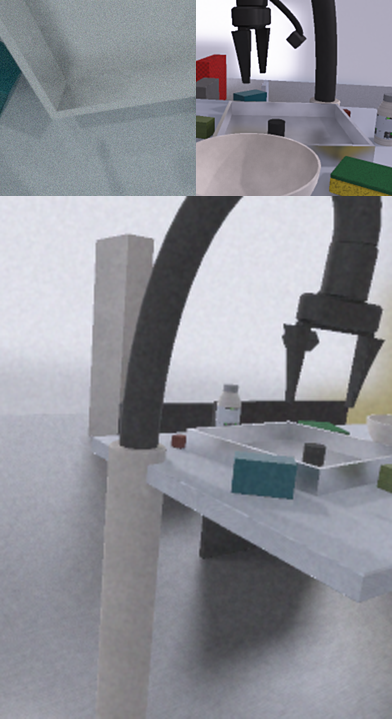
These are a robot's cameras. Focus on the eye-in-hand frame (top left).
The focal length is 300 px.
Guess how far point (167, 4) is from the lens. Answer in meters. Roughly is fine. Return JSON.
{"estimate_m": 0.19}
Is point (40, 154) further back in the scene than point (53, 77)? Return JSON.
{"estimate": true}
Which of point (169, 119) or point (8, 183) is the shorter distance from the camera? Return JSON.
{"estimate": "point (169, 119)"}
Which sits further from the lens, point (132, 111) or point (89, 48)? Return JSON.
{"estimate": "point (132, 111)"}
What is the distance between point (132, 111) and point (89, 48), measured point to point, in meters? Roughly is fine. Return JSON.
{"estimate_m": 0.07}
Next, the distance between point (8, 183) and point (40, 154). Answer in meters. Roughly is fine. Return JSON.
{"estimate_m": 0.08}
